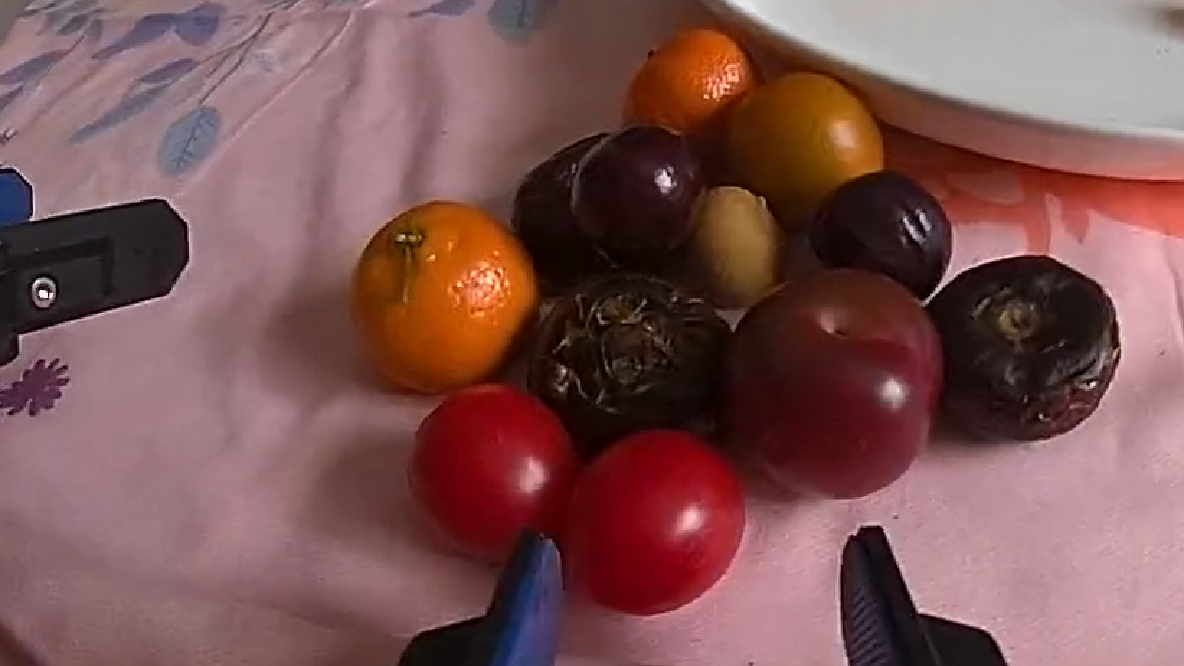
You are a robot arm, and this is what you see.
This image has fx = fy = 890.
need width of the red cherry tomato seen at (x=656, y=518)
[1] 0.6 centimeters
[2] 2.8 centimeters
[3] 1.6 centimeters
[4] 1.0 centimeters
2
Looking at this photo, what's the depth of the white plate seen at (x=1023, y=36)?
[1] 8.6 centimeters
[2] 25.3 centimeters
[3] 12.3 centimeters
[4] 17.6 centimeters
2
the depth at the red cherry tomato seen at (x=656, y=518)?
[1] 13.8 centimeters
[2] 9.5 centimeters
1
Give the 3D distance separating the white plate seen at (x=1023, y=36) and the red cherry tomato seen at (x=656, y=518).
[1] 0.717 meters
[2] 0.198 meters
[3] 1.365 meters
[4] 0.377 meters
2
